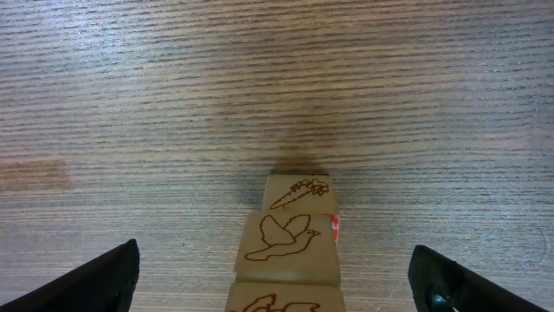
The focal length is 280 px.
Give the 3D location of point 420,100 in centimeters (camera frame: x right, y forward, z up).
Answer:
(6.0, 11.4, 2.2)

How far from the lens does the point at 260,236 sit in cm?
9.3

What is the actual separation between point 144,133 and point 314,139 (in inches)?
3.08

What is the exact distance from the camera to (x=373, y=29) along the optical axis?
0.105 meters

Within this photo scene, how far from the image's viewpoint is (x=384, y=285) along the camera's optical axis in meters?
0.156

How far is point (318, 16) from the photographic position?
104 millimetres

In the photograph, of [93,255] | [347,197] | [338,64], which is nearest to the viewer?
[338,64]

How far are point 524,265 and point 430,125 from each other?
0.319 feet

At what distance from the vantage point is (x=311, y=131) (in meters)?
0.123

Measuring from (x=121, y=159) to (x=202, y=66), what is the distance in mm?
63

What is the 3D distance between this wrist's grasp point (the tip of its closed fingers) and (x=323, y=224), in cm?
2.1

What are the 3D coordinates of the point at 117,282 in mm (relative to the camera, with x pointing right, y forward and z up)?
(-46, 82, -38)

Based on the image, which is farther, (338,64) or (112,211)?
(112,211)

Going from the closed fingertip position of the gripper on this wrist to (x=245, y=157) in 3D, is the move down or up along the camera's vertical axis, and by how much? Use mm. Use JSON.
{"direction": "up", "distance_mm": 34}

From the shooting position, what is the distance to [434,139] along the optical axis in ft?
0.394

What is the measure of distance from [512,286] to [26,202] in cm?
26.7

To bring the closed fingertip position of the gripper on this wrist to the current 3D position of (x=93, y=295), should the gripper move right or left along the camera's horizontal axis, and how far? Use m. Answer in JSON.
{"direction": "left", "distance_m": 0.047}

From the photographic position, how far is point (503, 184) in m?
0.126

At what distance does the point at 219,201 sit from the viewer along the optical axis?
0.464ft

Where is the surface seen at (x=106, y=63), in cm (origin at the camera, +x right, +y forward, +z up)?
(-7.1, 11.8, 3.9)

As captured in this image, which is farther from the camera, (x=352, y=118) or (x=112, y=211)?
(x=112, y=211)

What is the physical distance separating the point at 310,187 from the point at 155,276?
0.115 meters

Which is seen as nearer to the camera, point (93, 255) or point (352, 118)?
point (352, 118)

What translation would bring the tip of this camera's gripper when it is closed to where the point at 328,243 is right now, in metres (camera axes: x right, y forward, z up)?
(0.017, -0.006, 0.007)

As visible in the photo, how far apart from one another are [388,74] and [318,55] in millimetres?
29

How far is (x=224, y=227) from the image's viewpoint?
14.8 centimetres

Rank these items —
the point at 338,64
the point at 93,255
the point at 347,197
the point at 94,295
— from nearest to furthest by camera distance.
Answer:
the point at 94,295, the point at 338,64, the point at 347,197, the point at 93,255
